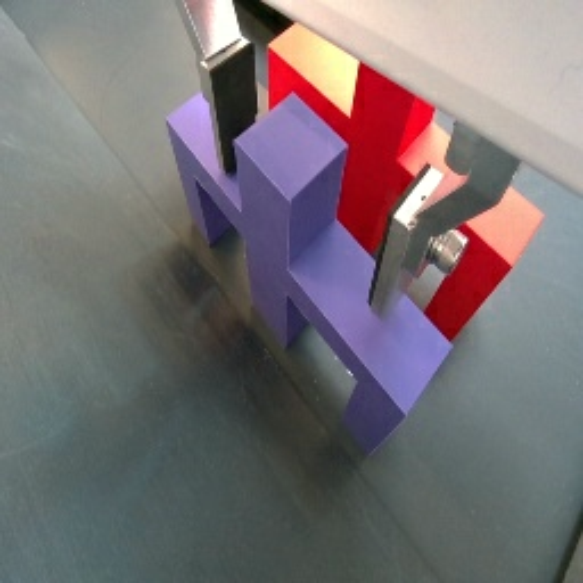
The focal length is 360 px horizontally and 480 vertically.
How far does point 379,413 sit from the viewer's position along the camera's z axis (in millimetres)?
146

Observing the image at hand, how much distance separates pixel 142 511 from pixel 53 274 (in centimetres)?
8.7

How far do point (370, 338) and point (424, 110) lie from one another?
8.8 cm

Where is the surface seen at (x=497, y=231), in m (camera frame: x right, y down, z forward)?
(0.095, -0.020, 0.157)

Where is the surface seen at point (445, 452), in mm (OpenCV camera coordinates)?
(85, 64, 188)

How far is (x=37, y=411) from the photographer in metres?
0.108

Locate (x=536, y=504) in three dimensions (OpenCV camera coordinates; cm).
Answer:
(12.8, 8.1, 17.9)

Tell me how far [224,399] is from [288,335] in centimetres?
5.2

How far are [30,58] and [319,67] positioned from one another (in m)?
0.237

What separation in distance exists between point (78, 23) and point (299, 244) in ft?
1.026

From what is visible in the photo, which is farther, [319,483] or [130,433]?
[319,483]

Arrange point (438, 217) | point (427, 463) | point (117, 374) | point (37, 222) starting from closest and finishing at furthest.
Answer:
point (438, 217) → point (117, 374) → point (37, 222) → point (427, 463)

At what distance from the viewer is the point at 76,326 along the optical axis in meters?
0.136

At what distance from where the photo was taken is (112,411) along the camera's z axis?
122 mm

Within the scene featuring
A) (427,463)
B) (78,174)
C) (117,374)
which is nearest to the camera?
(117,374)

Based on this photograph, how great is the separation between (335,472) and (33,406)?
0.120m

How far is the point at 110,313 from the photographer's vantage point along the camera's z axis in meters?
0.151

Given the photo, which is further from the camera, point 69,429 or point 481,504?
point 481,504

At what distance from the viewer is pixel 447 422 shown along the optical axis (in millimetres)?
194

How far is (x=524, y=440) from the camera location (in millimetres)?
190

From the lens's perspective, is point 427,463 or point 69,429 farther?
point 427,463

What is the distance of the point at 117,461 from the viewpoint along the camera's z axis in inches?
4.40

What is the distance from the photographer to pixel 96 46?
31.0cm
